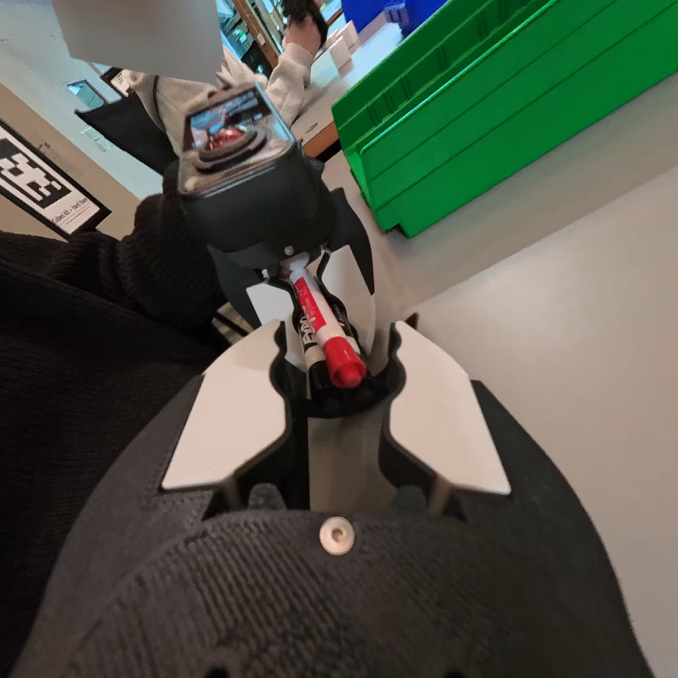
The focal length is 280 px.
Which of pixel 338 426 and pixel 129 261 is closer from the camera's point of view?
pixel 338 426

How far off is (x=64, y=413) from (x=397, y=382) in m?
0.291

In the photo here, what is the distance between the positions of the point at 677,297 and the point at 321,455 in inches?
9.02

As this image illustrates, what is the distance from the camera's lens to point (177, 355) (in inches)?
13.48

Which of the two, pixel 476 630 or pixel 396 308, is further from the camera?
pixel 396 308

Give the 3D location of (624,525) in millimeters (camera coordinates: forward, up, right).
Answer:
(116, -76, 117)

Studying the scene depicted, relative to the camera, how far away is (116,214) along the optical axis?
3131mm

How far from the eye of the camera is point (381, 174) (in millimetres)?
239

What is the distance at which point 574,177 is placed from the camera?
8.76 inches

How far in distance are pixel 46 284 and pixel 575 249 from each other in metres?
0.435

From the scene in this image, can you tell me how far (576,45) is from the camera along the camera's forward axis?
0.194 meters

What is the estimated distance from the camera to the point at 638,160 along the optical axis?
0.655 ft

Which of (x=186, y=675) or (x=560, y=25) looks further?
(x=560, y=25)

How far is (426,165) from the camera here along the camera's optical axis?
239 millimetres

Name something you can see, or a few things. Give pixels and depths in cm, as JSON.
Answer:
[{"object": "black knit sleeve", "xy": [73, 330], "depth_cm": 27.6}, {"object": "light sweater", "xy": [293, 69], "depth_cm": 78.7}, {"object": "framed black-and-white pattern sign", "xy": [33, 176], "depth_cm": 73.3}, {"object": "red cap", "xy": [343, 363], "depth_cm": 13.8}, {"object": "pale table", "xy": [550, 330], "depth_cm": 17.3}, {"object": "black cap", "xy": [322, 388], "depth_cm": 14.7}]

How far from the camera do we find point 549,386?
0.518ft

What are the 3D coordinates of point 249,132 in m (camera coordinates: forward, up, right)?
(0.093, 0.067, -0.029)

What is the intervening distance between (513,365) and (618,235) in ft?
0.356
